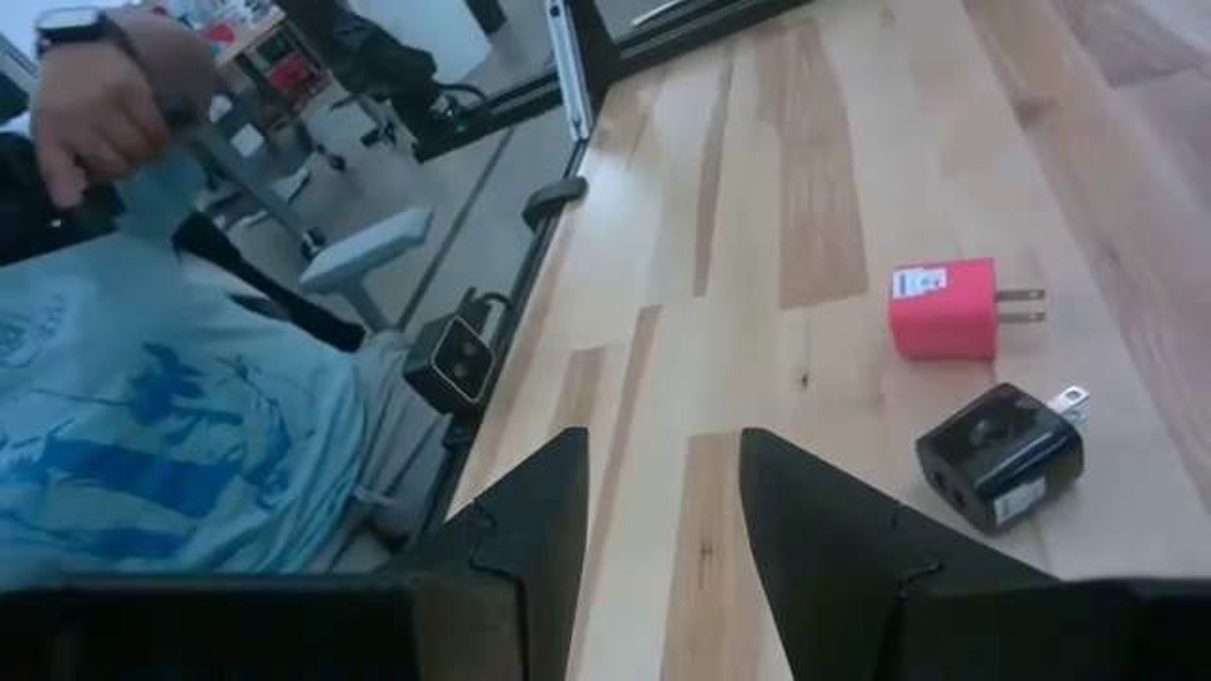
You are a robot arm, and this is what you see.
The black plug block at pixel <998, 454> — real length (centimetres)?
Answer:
6.1 cm.
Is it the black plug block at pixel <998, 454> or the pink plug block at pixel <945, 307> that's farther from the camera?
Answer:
The pink plug block.
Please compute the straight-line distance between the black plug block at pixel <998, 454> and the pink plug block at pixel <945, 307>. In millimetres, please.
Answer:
70 mm.
